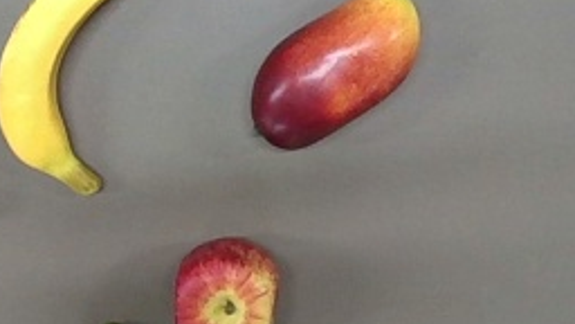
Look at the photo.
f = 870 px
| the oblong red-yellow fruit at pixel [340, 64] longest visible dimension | 12 centimeters |
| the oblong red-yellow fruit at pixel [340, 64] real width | 6 centimeters |
